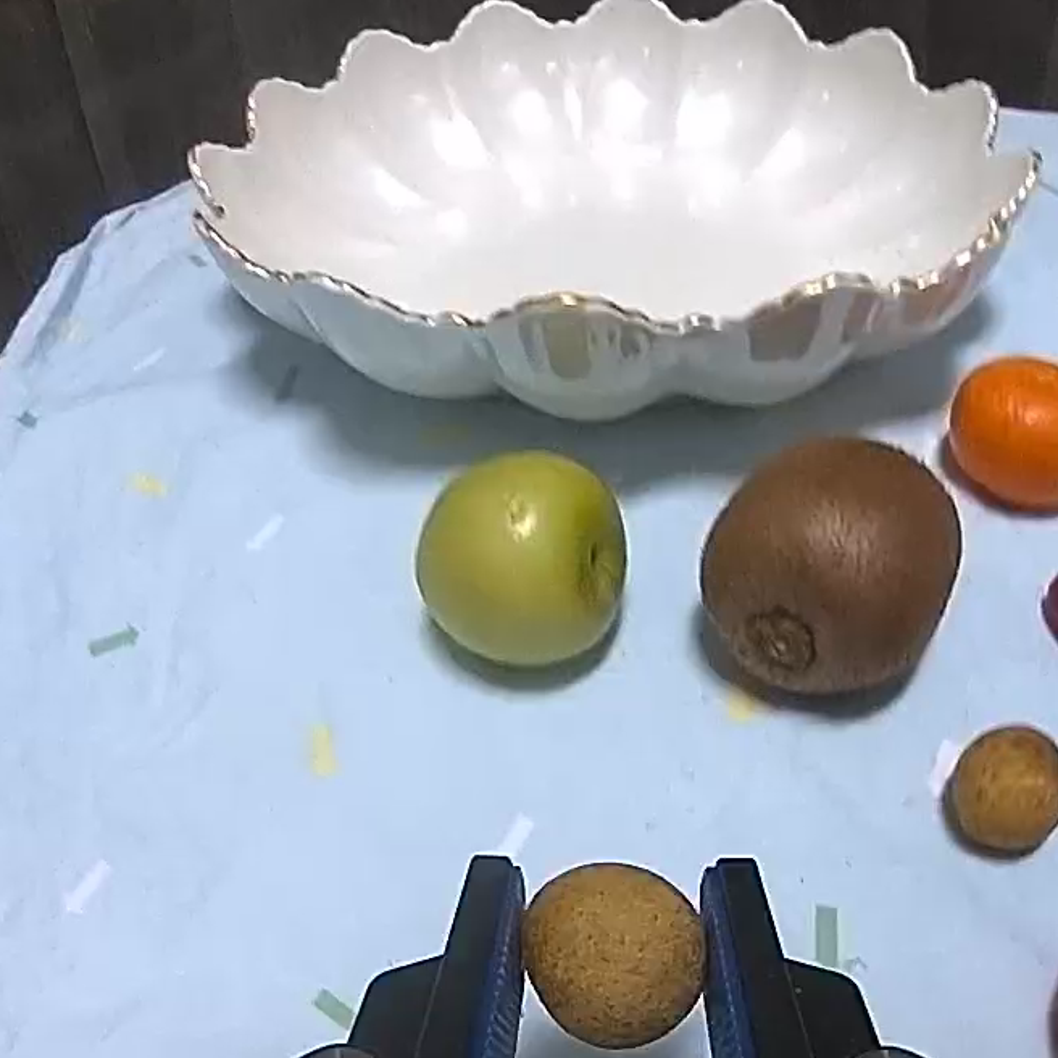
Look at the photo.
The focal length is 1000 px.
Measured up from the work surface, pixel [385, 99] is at 4.5 centimetres.
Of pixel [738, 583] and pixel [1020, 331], pixel [1020, 331] is lower.
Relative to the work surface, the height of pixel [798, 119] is 3.0 centimetres.
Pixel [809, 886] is 0.0 centimetres above the work surface.
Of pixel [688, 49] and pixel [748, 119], pixel [748, 119] is lower.
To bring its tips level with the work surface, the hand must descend 5.7 centimetres.
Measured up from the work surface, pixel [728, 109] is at 2.7 centimetres.
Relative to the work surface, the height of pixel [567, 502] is 3.6 centimetres.
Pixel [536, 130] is 2.0 centimetres above the work surface.
